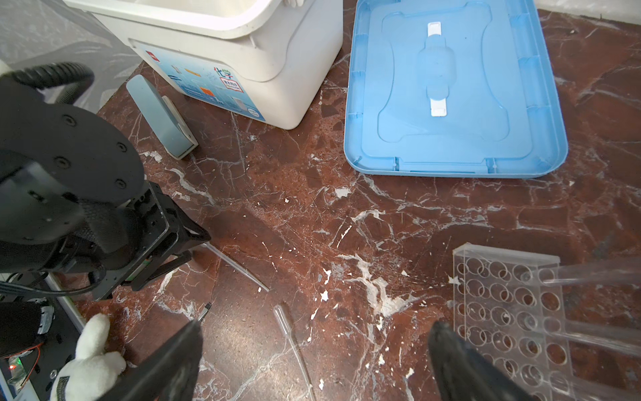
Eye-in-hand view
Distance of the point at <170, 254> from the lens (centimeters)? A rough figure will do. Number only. 23
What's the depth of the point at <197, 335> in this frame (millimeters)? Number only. 90
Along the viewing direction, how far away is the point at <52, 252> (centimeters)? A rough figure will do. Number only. 16
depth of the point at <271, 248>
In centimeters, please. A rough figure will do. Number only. 30
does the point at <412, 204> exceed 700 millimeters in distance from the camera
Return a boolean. false
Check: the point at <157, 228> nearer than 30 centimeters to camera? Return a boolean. true
